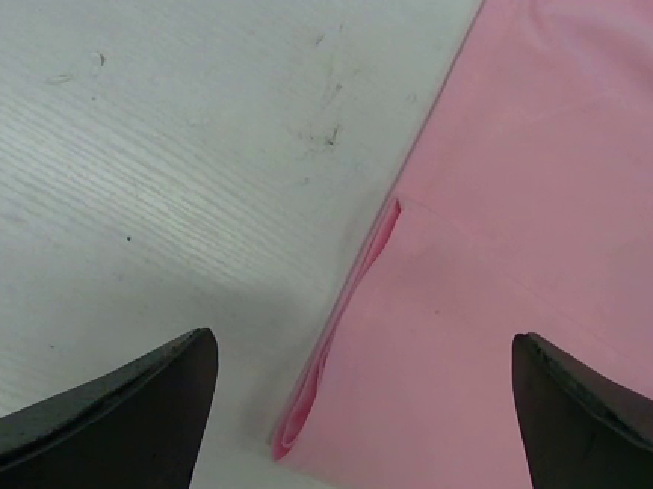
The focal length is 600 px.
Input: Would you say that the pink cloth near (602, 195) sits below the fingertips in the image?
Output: no
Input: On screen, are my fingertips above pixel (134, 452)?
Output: yes
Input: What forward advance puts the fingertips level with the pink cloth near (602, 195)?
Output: 16.6cm
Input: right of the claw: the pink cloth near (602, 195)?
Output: yes
